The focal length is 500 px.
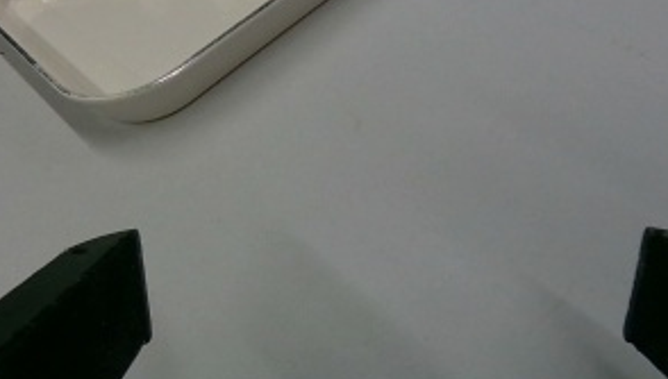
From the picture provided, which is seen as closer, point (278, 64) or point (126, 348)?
point (126, 348)

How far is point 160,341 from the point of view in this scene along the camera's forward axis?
0.406ft

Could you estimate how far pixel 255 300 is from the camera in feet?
0.414

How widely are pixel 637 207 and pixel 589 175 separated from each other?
0.014m

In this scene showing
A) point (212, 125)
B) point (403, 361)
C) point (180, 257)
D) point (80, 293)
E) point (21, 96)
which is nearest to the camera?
point (80, 293)

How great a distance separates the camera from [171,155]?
0.162 m

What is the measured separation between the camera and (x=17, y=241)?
0.496ft

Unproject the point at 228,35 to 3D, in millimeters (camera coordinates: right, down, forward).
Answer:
(-34, -50, 162)

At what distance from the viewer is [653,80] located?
0.146 m

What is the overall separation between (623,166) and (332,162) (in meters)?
0.080

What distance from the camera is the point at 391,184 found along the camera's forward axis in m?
0.140

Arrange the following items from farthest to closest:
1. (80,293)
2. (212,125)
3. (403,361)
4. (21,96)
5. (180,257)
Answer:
(21,96) > (212,125) > (180,257) > (403,361) > (80,293)

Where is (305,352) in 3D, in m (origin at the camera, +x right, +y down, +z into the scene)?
(-0.007, 0.039, 0.116)

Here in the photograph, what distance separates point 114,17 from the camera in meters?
0.211

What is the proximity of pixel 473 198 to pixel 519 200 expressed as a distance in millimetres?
12

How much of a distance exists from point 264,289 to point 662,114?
0.121 m

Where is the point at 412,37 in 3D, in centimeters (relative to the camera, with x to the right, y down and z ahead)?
(2.8, -5.3, 17.6)

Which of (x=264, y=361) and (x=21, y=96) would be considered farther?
(x=21, y=96)

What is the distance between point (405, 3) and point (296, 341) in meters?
0.132

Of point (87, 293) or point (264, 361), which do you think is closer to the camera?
point (87, 293)

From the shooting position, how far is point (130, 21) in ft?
0.676

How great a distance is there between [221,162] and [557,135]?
0.330 feet

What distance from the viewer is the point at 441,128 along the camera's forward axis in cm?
14.9
